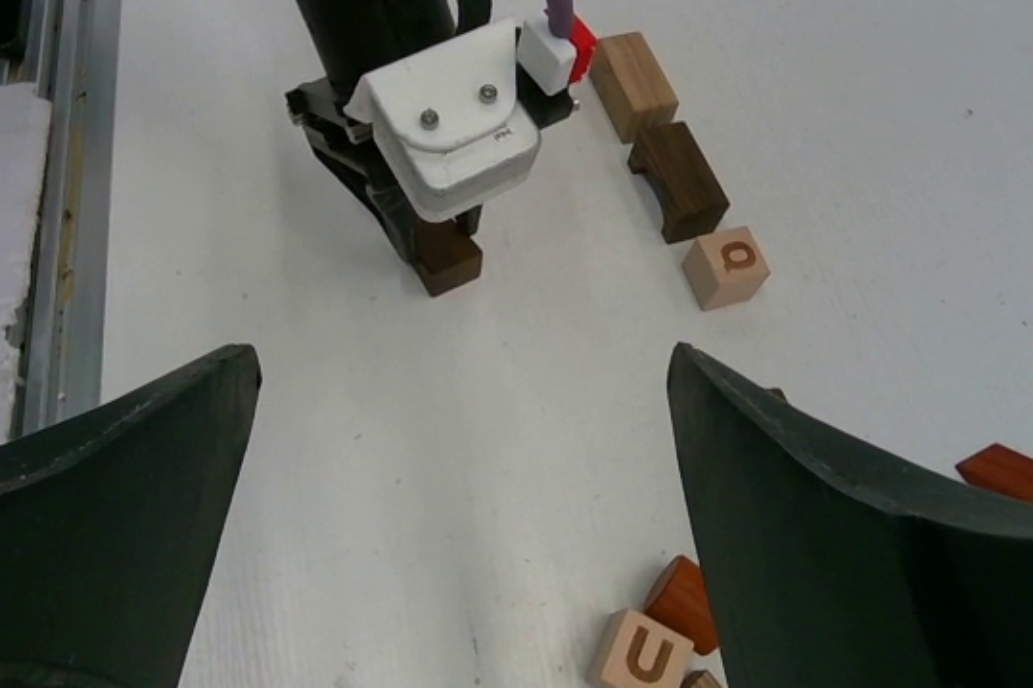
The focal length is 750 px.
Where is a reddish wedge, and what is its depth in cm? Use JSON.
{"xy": [1030, 481], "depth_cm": 34.6}
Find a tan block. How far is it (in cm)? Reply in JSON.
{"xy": [635, 85], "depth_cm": 43.5}
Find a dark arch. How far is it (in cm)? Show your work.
Location: (677, 179)
Endpoints: (654, 191), (709, 165)
Size in the image = sqrt((709 - 654)^2 + (191 - 165)^2) = 61 px
Real size: about 3.3 cm
Depth = focal length * real size / size in the image = 750 * 3.3 / 61 = 40.6 cm
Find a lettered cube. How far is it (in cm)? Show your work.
Location: (725, 269)
Endpoints: (690, 284), (760, 251)
Size in the image = sqrt((760 - 690)^2 + (284 - 251)^2) = 77 px
Real size: about 3.9 cm
Depth = focal length * real size / size in the image = 750 * 3.9 / 77 = 38.0 cm
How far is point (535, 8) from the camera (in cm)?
50.3
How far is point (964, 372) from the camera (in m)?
0.395
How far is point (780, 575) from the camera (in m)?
0.094
